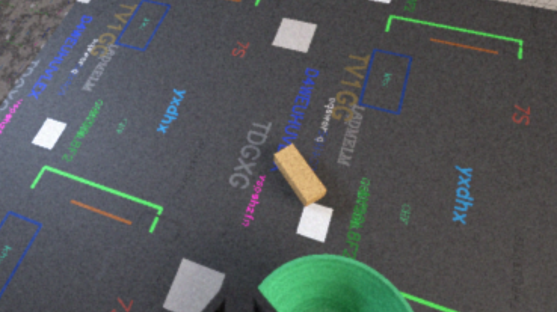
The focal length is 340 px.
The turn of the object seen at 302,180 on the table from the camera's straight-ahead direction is 33 deg.
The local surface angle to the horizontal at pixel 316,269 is 57 deg.
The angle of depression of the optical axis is 67 deg.
